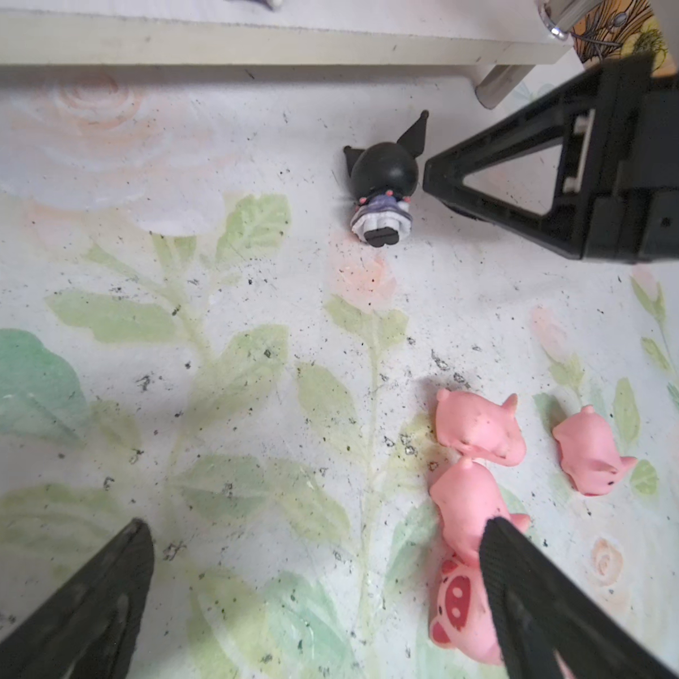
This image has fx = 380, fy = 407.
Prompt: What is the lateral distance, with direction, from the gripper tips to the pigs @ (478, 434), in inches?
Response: Right: 3.0in

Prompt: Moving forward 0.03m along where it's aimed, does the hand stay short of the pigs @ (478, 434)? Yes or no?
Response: Yes

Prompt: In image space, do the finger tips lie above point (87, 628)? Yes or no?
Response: Yes

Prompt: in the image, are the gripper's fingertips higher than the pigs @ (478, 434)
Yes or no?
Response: No

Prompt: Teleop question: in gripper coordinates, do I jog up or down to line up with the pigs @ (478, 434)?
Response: Down

